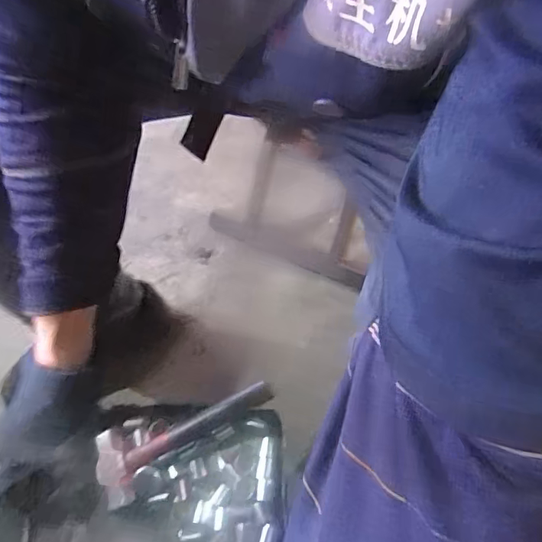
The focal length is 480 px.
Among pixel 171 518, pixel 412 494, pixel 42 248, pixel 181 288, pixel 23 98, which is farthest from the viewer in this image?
pixel 181 288

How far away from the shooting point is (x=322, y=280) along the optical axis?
768 mm

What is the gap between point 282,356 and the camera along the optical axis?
729 millimetres

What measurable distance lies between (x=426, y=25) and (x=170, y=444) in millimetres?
593

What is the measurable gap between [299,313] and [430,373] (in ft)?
1.972

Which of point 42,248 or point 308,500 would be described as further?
point 42,248

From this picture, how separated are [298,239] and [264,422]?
1.113 ft

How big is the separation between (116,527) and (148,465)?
2.94 inches

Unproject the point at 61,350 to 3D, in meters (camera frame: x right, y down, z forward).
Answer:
(-0.159, 0.060, 0.361)

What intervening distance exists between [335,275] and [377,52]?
1.971 ft

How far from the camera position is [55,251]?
36.0cm

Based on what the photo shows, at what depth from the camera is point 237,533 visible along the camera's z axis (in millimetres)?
576

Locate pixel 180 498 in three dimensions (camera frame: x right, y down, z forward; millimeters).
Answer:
(-113, 282, 598)

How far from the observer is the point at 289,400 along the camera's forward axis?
0.697 metres

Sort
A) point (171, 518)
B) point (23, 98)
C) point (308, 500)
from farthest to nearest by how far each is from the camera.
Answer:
point (171, 518) > point (23, 98) > point (308, 500)

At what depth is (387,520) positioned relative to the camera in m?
0.171

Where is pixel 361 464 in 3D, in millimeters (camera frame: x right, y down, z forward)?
(34, 72, 180)

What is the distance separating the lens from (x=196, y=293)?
0.783 metres

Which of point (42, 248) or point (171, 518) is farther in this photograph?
point (171, 518)

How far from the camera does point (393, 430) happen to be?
171 mm

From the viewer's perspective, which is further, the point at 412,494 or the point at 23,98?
the point at 23,98

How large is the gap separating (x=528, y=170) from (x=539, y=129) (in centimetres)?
1.1

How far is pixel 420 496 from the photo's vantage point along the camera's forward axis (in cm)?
16.3
